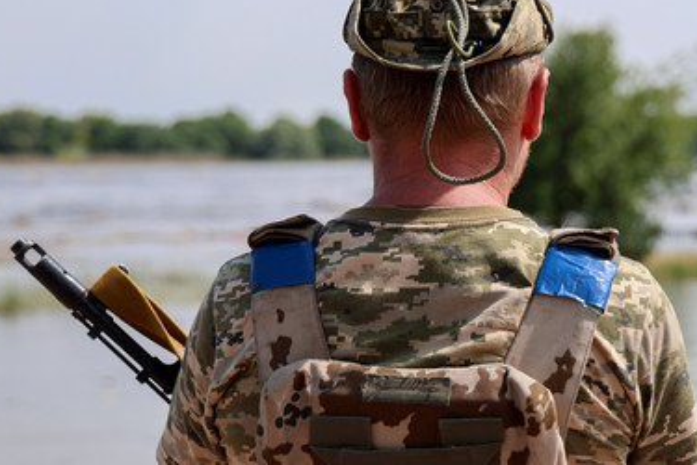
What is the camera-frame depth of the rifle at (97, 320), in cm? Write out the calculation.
Edges: (18, 239), (171, 398)
Physical size across the view ≈ 38.1 cm
Apparent size = √((171 − 18)² + (398 − 239)²) = 221 px
Focal length ≈ 1560 px
Distance = focal length × physical size / apparent size = 1560 × 38.1 / 221 = 268.9 cm
